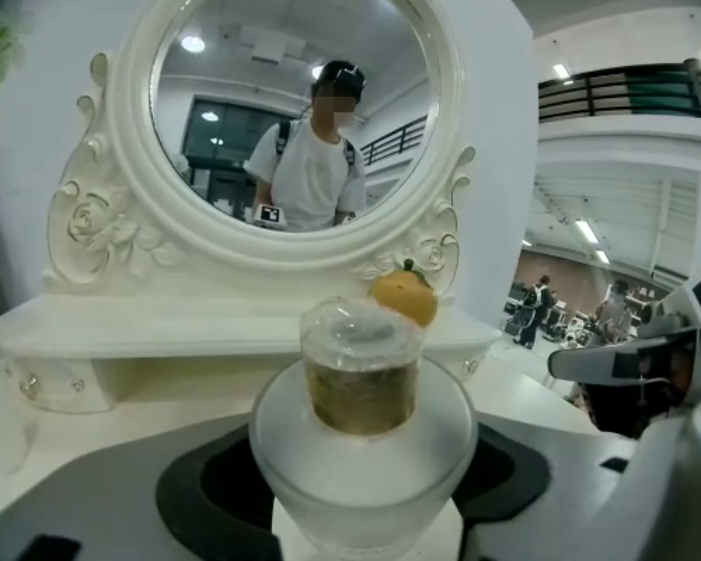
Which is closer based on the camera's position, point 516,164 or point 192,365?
point 192,365

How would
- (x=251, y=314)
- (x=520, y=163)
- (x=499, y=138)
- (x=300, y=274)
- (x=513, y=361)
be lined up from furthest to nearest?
(x=513, y=361), (x=520, y=163), (x=499, y=138), (x=300, y=274), (x=251, y=314)

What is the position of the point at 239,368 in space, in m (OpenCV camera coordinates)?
(-0.155, 0.117, 0.257)

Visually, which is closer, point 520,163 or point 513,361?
point 520,163

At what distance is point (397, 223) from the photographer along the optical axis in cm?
31.3

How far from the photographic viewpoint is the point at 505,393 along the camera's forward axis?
28.8 cm

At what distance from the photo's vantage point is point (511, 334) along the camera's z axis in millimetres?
3775

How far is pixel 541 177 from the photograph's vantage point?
8.379ft

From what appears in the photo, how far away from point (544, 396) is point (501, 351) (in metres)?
3.58

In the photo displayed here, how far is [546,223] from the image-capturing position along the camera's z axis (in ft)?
11.65

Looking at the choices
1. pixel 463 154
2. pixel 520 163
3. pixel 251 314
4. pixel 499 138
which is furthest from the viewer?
pixel 520 163

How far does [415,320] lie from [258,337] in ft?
0.60

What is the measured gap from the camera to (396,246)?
1.105 feet

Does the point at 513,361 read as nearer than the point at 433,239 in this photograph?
No

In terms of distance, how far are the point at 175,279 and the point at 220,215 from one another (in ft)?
0.32

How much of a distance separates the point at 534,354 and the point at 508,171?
164.38 inches

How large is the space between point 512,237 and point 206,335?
71.9cm

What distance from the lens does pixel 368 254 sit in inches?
12.25

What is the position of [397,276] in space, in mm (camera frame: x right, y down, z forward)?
(60, -5, 266)

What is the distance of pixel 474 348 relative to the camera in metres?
0.29

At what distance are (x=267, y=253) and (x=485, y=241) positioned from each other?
0.49 metres

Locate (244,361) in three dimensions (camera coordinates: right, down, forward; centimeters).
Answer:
(-15.4, 11.3, 27.4)

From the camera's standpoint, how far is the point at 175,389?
190 mm
